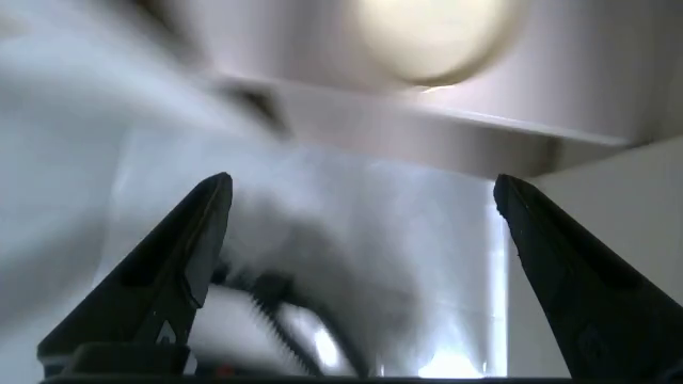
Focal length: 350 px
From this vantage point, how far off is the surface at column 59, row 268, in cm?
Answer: 71.3 cm
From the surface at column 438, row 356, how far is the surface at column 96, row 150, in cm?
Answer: 83.0 cm
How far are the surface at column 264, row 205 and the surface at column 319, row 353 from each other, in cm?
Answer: 36.0 cm
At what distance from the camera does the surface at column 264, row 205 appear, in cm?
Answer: 75.8 cm
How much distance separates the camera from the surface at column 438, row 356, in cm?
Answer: 68.8 cm
